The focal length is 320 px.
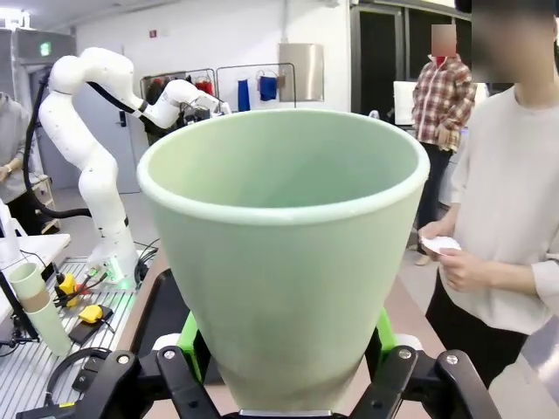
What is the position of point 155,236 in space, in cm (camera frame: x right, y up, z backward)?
(-115.5, -15.6, -272.0)

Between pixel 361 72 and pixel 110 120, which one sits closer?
pixel 110 120

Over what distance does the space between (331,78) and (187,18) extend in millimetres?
2121

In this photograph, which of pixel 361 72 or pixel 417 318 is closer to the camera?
pixel 417 318

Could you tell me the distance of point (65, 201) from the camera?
380.6cm

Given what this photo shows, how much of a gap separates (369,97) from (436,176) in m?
2.735

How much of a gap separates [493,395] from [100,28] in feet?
17.903

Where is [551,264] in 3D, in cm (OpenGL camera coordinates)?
(52.8, -8.6, -45.1)

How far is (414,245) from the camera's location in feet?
7.940

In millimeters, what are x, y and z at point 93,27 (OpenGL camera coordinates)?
(-2632, 2696, -3267)

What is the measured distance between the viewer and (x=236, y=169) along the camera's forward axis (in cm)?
12.0

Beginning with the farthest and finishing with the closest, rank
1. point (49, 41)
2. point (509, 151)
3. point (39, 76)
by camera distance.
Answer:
point (39, 76), point (49, 41), point (509, 151)

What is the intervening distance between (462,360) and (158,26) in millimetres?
4560

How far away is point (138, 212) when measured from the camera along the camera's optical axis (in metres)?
3.260

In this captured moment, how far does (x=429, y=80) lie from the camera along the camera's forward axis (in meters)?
1.788

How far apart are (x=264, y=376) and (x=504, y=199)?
0.648 meters

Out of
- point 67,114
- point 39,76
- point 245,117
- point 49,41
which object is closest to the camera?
point 245,117

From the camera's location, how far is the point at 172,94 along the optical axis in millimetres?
932

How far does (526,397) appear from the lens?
3.459 feet

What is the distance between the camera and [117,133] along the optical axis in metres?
3.576

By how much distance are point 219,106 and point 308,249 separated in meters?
0.965

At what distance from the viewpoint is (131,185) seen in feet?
12.727

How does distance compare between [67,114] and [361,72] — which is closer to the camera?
[67,114]
